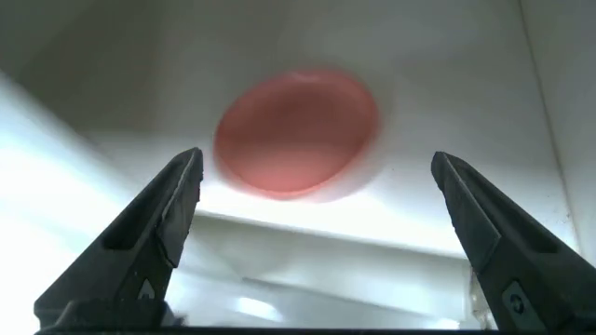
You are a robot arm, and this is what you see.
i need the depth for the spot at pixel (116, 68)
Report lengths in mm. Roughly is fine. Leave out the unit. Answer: 475
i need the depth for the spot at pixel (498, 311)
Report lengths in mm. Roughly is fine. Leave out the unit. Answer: 84
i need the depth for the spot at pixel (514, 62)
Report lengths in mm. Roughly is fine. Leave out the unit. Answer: 362
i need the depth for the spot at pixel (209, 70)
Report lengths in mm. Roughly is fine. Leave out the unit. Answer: 445
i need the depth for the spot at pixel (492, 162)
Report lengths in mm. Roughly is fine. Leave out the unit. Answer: 293
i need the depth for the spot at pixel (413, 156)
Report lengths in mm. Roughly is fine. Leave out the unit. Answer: 308
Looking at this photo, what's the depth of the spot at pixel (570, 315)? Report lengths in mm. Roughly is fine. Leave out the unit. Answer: 60
